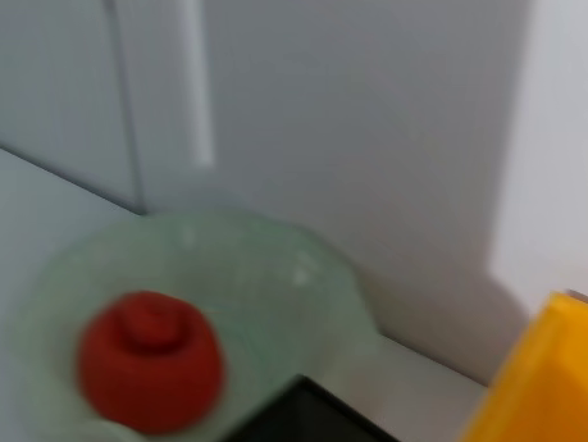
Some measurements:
Query: Which object lies further away from the lens, the point at 295,240 or the point at 64,434? Reply in plain English.
Result: Measured from the camera, the farther of the point at 295,240 and the point at 64,434 is the point at 295,240.
Query: Identify whichever of the point at 486,278 and the point at 220,186 lies farther from the camera. Reply in plain English.
Result: Of the point at 486,278 and the point at 220,186, the camera is farther from the point at 220,186.
Query: What's the z-distance of the point at 197,81 from the camera? Reply in plain English.
Result: Looking through the camera, the point at 197,81 is about 51.1 centimetres away.
Query: How much distance separates the camera from the point at 377,137? Reply in plain English.
Result: Looking through the camera, the point at 377,137 is about 44.1 centimetres away.
Query: What is the depth value of the point at 299,221? Reply in plain English.
Result: In camera coordinates, the point at 299,221 has a depth of 51.4 centimetres.
